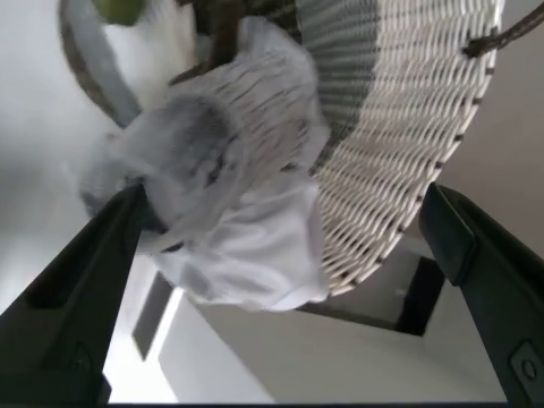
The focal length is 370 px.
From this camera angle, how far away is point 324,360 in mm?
568

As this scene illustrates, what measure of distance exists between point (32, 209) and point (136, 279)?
0.205 metres

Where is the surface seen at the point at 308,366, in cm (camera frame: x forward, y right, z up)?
(52.5, 5.2, -23.3)

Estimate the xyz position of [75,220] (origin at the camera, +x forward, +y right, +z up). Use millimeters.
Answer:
(583, -320, -27)

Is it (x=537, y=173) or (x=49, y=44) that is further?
(x=537, y=173)

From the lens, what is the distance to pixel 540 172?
2.559ft

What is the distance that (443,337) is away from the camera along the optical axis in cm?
97.8

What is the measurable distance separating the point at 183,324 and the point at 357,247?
0.347 metres

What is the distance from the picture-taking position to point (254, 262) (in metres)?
0.247

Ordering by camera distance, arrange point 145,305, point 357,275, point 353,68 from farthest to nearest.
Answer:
point 145,305, point 353,68, point 357,275

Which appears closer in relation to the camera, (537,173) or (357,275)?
(357,275)

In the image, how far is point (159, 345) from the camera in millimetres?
613

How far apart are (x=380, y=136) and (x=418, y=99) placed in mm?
55

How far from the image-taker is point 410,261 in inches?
42.80

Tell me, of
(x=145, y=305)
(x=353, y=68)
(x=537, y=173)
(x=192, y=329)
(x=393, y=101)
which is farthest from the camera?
(x=537, y=173)

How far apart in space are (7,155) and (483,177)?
36.69 inches

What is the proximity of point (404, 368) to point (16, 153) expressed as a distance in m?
0.762

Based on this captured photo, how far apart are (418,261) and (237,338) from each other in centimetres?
75.3

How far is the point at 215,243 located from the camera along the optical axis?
243 millimetres

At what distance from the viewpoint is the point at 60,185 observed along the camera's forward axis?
0.563 metres

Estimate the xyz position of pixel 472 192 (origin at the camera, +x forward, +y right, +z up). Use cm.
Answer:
(86.0, 46.0, 2.7)

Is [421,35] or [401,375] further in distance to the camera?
[401,375]

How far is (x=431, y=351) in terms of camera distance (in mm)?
929
